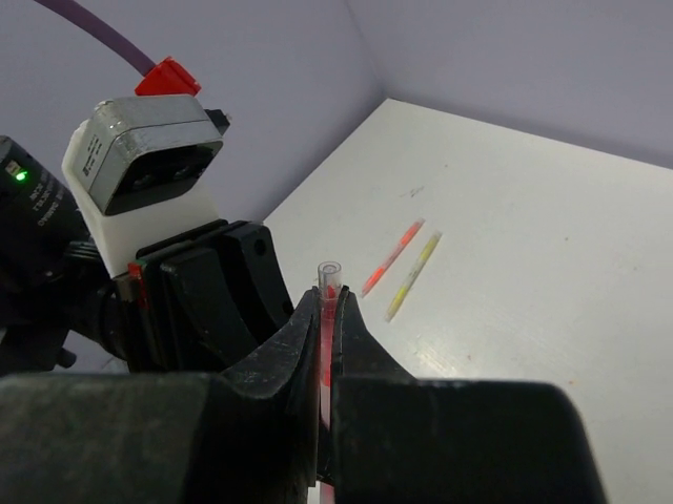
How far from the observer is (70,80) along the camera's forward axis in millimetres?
579

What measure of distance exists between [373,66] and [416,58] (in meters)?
0.149

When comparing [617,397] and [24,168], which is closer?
[24,168]

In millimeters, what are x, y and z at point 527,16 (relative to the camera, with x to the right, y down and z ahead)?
(228, -293, 512)

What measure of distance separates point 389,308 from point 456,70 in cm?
41.4

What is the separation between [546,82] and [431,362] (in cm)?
41.4

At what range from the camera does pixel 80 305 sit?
212 mm

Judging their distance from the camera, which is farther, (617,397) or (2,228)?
(617,397)

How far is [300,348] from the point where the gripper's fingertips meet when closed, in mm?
57

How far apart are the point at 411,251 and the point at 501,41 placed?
0.319 metres

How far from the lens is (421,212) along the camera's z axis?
0.652 m

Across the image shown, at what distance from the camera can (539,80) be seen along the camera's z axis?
57.2cm

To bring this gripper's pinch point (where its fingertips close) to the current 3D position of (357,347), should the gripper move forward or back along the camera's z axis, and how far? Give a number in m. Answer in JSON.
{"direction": "back", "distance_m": 0.057}

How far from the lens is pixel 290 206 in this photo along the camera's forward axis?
2.681 ft

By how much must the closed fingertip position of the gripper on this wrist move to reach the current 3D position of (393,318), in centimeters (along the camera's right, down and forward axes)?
(7.2, 7.6, 41.6)

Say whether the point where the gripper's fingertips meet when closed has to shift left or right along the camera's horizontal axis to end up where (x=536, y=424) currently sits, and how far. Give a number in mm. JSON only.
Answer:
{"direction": "right", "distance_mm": 20}

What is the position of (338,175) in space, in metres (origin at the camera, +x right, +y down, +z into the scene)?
(-0.013, -0.144, 0.805)

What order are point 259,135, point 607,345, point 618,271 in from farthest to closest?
1. point 259,135
2. point 618,271
3. point 607,345

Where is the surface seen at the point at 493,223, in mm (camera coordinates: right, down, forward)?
(209, -38, 580)

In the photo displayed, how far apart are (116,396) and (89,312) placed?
210 mm

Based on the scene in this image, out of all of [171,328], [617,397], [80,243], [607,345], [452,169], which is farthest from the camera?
[452,169]

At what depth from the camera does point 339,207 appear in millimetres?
750

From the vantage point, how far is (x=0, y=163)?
0.571 feet

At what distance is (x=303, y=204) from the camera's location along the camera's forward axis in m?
0.803

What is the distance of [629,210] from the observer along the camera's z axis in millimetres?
500

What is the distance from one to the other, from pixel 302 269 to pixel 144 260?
54.0cm

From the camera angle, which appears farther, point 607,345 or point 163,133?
point 607,345
